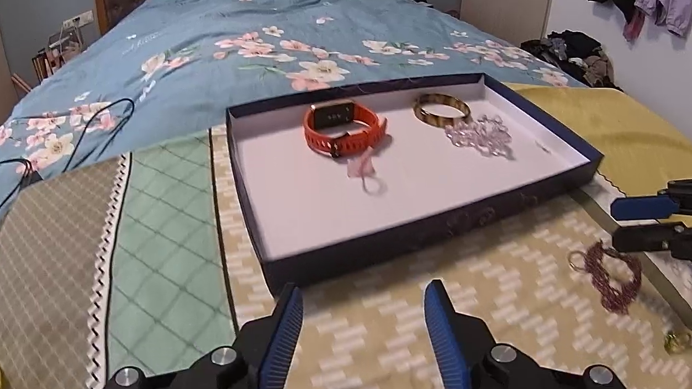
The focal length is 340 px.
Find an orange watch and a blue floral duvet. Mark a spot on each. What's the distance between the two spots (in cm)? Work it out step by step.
Orange watch: pixel (323, 116), depth ≈ 30.1 cm
Blue floral duvet: pixel (204, 48), depth ≈ 64.2 cm
Gap in the image plane ≈ 41.4 cm
Depth gap = 64.2 - 30.1 = 34.1 cm
Straight-line distance = √(gap in the image plane² + depth gap²) = √(41.4² + 34.1²) = 53.6 cm
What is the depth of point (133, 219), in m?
0.216
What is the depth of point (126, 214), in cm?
21.9
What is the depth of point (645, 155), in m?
0.323
